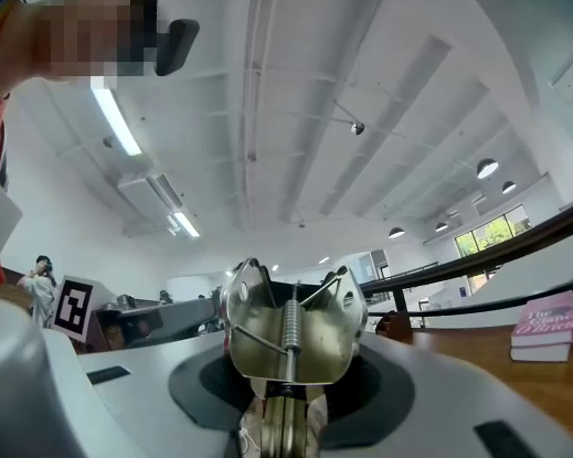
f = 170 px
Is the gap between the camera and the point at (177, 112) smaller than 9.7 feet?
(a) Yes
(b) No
(a)

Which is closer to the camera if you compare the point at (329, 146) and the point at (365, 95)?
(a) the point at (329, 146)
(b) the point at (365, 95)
(b)

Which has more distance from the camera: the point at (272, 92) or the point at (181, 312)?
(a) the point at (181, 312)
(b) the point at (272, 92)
(b)

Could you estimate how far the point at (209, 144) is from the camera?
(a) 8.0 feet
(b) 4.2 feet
(a)

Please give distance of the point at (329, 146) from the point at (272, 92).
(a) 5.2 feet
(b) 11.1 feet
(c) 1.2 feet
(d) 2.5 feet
(a)

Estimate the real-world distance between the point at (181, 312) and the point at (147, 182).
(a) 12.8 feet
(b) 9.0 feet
(b)

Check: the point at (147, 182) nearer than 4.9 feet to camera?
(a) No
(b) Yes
(a)

